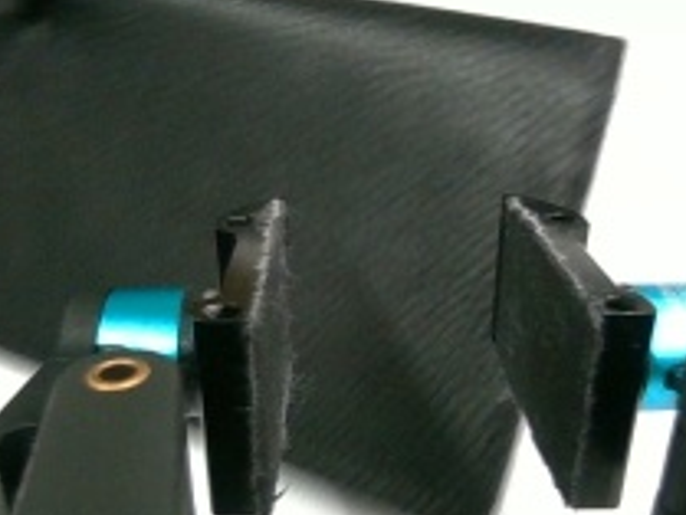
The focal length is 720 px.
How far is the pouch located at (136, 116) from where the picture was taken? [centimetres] 16.2 centimetres
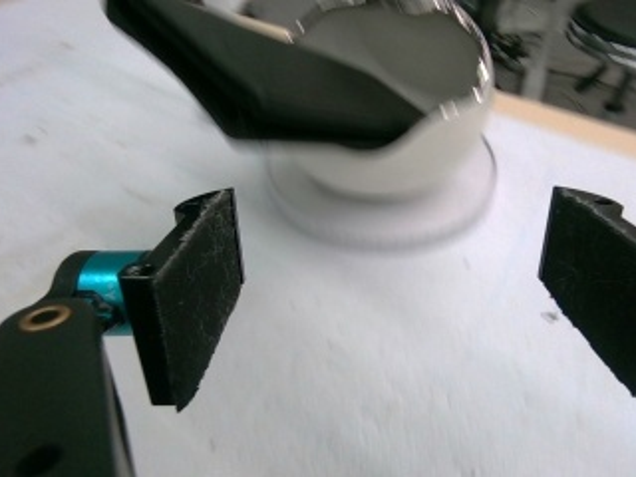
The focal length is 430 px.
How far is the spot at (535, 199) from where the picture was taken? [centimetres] 29.2 centimetres
